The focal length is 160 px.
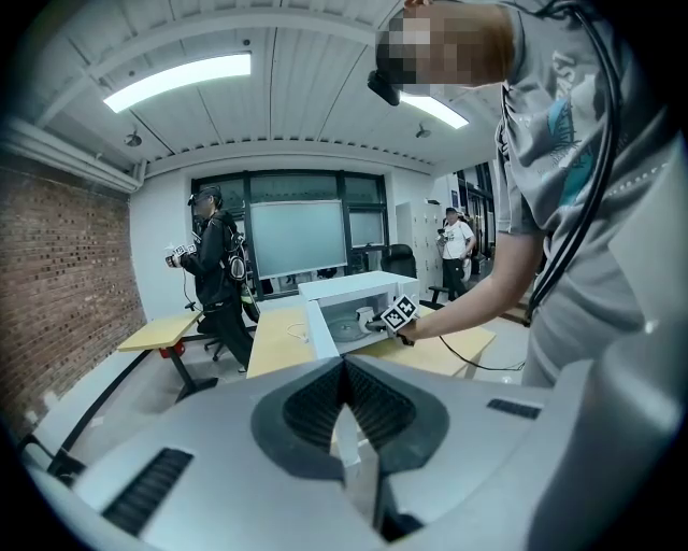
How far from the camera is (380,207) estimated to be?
327.2cm

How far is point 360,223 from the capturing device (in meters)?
3.216

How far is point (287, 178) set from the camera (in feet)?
8.623

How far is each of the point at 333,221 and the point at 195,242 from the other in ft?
7.918

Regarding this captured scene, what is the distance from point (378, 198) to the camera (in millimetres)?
3329

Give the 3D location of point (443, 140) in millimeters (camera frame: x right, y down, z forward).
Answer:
(1764, -2427, 2110)

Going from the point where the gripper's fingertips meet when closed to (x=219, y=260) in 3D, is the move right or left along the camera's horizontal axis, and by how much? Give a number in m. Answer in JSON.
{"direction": "left", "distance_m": 0.917}

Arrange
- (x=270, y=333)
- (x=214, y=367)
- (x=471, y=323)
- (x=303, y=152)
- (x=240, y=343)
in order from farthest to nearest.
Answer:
(x=303, y=152)
(x=214, y=367)
(x=240, y=343)
(x=270, y=333)
(x=471, y=323)

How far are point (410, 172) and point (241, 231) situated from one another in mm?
3596

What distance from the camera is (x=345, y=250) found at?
316.7 cm

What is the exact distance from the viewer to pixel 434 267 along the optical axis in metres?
3.111

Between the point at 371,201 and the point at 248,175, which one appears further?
the point at 371,201

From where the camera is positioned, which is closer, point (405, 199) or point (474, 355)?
point (474, 355)

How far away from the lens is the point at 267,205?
2.523 meters

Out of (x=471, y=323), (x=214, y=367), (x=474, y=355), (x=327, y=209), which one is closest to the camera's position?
(x=471, y=323)

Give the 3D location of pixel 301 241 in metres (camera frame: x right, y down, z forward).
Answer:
(-0.788, -0.629, 2.858)

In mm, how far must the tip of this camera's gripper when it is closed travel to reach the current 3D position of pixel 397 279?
624

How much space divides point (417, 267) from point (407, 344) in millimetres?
2773

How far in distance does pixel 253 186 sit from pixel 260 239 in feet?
3.227

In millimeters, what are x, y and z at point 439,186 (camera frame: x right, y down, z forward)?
(2358, -2235, 3403)

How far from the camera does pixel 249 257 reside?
248.6 centimetres

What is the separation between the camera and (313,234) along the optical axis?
9.570ft

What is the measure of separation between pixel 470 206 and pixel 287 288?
5.711 meters

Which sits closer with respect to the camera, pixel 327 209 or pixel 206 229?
pixel 206 229

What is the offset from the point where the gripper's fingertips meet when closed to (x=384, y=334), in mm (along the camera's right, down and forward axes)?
(165, 202, 564)

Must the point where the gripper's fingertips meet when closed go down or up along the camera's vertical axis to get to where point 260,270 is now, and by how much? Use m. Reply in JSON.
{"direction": "up", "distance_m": 0.147}

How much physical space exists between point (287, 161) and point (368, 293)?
2758 mm
